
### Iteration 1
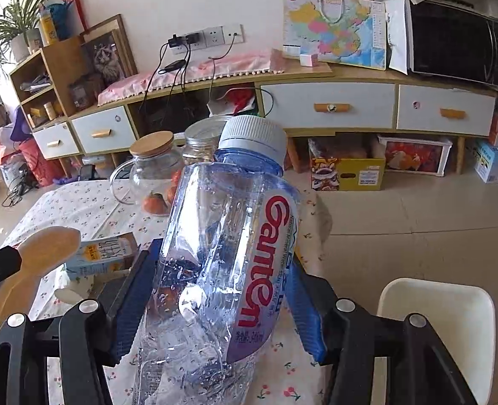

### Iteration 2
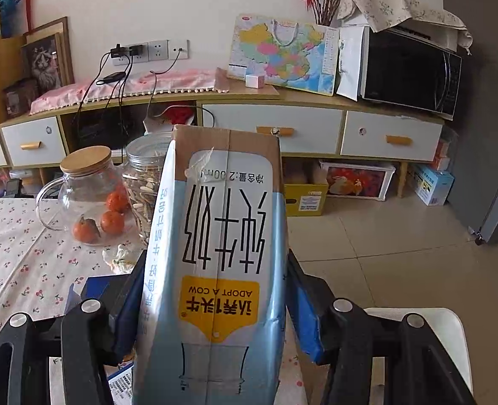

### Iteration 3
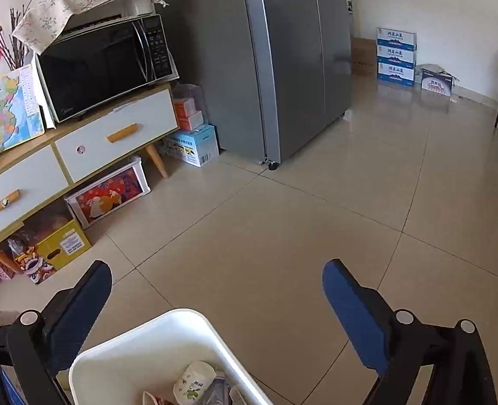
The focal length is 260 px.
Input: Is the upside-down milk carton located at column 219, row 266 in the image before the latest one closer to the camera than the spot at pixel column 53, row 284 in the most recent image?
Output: yes
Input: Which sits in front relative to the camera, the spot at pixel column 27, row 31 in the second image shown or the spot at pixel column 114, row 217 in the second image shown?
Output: spot at pixel column 114, row 217 in the second image shown
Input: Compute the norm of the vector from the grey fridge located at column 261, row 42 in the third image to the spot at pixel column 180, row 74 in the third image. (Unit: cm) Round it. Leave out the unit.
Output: 49
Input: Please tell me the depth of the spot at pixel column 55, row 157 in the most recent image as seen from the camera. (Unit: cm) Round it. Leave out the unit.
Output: 67
